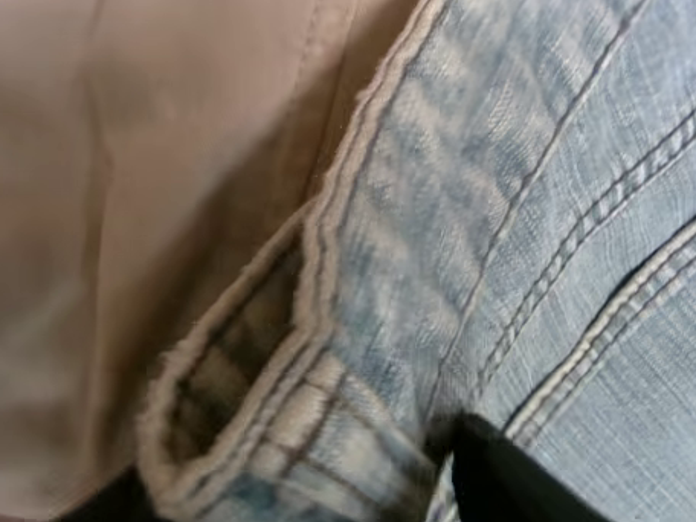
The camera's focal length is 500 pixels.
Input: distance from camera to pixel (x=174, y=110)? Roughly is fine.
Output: Approximately 8 centimetres
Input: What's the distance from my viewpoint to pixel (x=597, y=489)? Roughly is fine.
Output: Approximately 14 centimetres
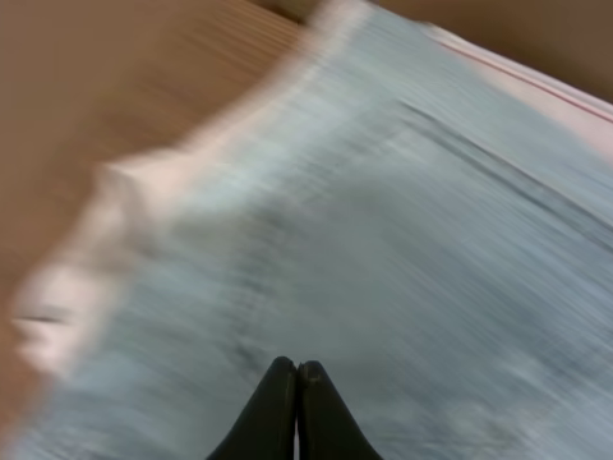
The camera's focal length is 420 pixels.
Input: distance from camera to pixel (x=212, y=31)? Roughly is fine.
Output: Approximately 33 centimetres
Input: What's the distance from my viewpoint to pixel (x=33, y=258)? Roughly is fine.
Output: Approximately 28 centimetres
